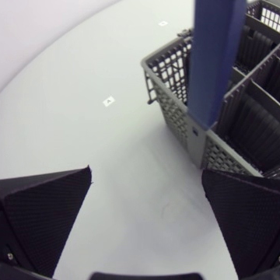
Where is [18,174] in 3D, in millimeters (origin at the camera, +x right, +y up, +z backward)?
(-240, -71, -287)

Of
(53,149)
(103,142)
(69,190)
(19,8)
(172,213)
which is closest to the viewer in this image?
(69,190)

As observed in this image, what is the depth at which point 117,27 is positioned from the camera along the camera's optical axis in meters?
0.38

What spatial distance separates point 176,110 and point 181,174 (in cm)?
9.5

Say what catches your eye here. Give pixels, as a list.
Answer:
- basket [167, 78]

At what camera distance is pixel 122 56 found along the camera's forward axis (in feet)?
1.07

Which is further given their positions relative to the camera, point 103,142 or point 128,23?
point 128,23

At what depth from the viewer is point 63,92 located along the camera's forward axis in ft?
1.09

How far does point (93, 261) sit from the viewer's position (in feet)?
0.64

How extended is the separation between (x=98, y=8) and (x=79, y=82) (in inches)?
13.68

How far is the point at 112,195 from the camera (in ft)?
0.74

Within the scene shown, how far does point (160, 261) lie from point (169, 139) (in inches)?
6.32

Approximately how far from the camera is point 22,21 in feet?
1.14

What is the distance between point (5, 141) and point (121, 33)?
0.38 m

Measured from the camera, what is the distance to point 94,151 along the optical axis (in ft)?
0.85

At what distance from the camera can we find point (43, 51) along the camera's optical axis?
45.0 centimetres

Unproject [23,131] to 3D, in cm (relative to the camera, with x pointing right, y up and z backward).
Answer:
(-25.6, 1.5, -32.7)

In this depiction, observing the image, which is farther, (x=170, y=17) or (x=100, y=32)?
(x=100, y=32)
